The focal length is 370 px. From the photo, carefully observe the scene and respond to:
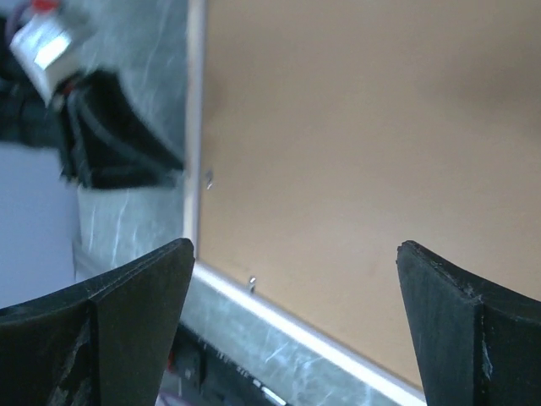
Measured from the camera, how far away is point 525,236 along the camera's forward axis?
0.695 feet

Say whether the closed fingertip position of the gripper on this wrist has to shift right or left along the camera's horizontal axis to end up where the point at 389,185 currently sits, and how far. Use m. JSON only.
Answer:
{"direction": "right", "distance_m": 0.080}

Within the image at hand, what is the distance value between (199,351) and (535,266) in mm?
411

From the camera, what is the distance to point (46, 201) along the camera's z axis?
0.68m

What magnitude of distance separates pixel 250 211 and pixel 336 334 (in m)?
0.15

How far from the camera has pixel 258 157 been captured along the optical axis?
1.180ft

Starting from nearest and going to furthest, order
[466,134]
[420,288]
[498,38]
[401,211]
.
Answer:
[420,288], [498,38], [466,134], [401,211]

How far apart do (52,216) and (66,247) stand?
6.8cm

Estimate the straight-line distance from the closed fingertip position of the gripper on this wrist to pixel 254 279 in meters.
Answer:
0.25

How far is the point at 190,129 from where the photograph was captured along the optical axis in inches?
16.66

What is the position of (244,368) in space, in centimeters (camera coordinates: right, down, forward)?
(-3.0, 19.6, 44.0)

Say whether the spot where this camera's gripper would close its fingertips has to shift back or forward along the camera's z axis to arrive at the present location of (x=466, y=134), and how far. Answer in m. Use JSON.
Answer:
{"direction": "forward", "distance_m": 0.077}

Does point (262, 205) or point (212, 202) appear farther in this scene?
point (212, 202)

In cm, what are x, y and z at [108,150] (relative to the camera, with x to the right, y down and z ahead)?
(-15.2, -4.9, 36.3)

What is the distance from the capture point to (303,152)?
1.053 ft

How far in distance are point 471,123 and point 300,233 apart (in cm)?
17.4

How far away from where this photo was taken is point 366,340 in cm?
31.1

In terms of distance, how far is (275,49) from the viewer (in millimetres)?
321

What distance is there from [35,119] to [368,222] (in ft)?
1.03

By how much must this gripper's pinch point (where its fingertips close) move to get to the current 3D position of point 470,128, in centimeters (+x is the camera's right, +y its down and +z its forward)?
(11.9, -6.6, 7.5)

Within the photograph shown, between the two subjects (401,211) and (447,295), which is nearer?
(447,295)

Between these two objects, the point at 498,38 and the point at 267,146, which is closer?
the point at 498,38

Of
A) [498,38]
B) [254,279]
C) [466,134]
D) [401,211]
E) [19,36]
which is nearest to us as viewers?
[498,38]

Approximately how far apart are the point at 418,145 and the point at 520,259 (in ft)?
0.33

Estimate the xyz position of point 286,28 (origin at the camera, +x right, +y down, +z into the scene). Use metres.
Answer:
(0.014, -0.147, 0.308)

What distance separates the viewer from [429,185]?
0.25m

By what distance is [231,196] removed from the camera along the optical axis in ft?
1.30
